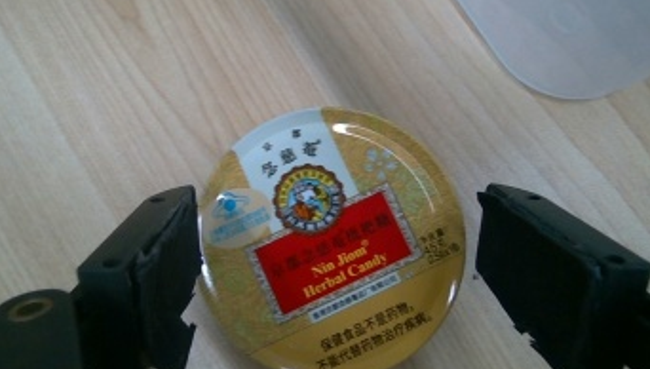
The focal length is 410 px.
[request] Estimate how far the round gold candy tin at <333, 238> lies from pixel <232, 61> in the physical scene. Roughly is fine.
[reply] Close to 0.07 metres.
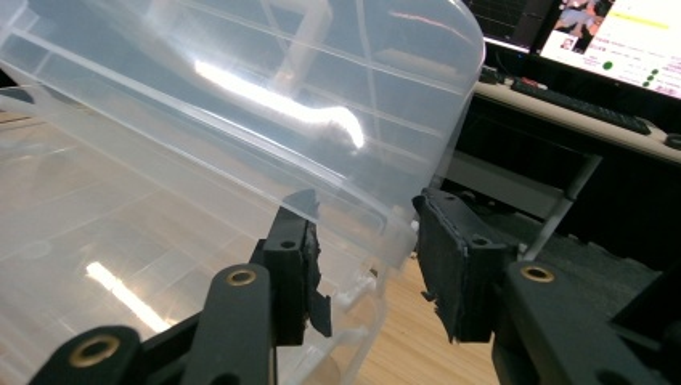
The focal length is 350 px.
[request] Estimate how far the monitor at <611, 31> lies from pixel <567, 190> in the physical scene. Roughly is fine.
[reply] Close to 0.60 metres.
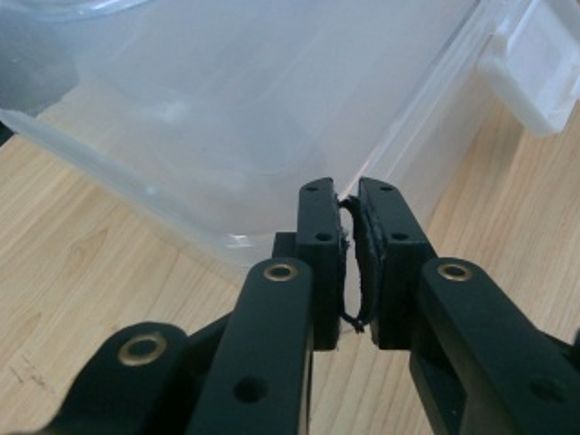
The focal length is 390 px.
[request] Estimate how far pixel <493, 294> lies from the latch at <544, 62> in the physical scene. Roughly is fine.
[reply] Close to 0.16 metres.
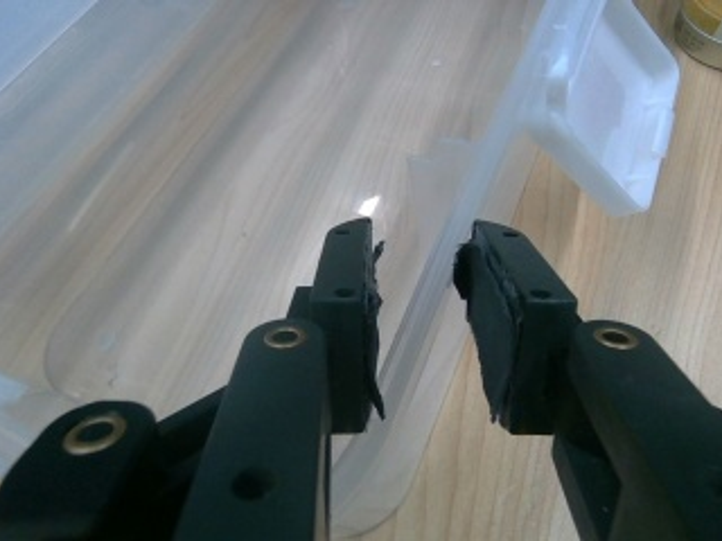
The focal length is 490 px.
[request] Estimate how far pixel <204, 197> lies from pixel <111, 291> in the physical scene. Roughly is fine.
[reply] Close to 0.06 metres.
